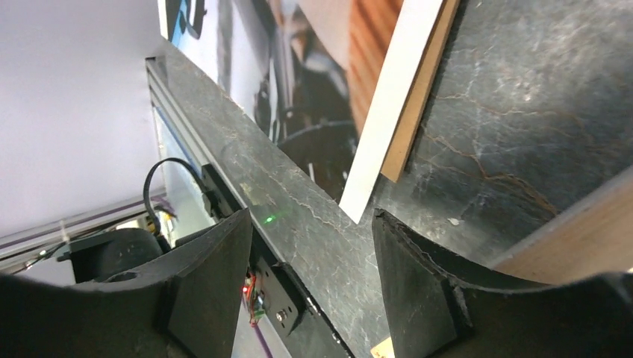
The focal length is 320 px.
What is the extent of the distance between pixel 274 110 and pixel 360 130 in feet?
0.26

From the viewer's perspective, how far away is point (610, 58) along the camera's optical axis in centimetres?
8.3

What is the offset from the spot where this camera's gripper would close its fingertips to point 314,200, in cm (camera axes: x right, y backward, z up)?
(0.1, -7.1, 0.3)

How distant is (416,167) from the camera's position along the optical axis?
14.3cm

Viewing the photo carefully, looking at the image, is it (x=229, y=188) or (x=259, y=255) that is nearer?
(x=259, y=255)

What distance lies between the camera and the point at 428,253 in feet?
0.30

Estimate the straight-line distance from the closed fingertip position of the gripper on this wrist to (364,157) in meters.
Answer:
0.04

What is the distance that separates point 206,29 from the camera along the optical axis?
260 mm

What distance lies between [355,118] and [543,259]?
0.321 ft

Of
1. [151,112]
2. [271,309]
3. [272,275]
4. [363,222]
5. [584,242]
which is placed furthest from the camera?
[151,112]

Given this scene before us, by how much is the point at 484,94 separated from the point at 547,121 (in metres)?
0.02

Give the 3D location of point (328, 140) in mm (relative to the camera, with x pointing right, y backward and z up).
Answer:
(8, -182, 22)

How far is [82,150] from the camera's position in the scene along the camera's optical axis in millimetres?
501

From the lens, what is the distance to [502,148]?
111 millimetres

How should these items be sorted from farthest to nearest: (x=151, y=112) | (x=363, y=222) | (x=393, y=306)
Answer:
(x=151, y=112) → (x=363, y=222) → (x=393, y=306)

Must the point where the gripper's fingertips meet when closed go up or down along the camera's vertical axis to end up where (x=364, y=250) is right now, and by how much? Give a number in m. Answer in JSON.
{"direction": "down", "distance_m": 0.026}

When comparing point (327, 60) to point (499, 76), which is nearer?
point (499, 76)

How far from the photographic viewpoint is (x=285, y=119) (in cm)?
20.9

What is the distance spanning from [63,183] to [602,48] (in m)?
0.65

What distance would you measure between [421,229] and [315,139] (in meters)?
0.08

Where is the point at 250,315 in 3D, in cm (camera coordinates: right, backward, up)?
(-7.3, -36.3, -15.2)

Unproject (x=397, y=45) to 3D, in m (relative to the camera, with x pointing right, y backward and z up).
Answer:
(0.033, -0.128, 0.054)

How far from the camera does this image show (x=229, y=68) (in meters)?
0.25

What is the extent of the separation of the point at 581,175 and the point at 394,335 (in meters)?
0.08

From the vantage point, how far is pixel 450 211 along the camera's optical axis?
0.14 meters

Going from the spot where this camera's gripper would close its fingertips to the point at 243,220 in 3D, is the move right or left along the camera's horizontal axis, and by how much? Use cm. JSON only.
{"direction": "left", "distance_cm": 2.7}

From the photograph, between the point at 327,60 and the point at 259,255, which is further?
the point at 259,255
